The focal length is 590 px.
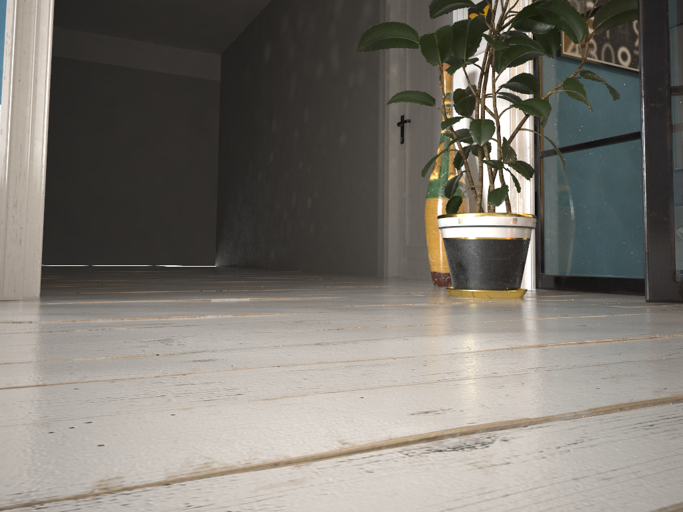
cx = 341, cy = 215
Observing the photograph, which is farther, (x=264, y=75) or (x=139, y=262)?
(x=139, y=262)

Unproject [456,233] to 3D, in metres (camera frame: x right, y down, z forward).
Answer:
(0.41, 0.06, 2.09)

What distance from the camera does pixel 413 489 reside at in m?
0.34

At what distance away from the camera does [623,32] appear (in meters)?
2.44

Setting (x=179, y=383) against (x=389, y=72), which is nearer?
(x=179, y=383)

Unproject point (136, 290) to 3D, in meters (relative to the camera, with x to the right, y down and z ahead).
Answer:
(-0.78, 0.28, 2.24)

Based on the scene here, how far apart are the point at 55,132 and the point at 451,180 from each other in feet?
21.3

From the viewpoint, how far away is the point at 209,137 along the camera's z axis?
8273mm

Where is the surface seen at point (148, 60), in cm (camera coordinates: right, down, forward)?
(-260, -209, 795)

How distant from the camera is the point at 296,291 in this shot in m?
2.34

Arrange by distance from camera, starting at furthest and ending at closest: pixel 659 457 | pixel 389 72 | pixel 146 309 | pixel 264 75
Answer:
pixel 264 75 → pixel 389 72 → pixel 146 309 → pixel 659 457

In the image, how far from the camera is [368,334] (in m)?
1.04

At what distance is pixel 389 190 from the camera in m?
4.28

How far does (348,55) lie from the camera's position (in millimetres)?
4851

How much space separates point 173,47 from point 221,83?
0.79 m

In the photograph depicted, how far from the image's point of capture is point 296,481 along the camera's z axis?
36 centimetres

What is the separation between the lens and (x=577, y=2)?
8.70ft

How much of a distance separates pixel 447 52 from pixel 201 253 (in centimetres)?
651

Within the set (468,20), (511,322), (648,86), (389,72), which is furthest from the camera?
(389,72)

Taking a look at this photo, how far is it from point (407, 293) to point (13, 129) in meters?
1.48

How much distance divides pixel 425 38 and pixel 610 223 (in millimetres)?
1120

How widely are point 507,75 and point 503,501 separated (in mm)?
2716

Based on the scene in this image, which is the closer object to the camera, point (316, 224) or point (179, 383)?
point (179, 383)
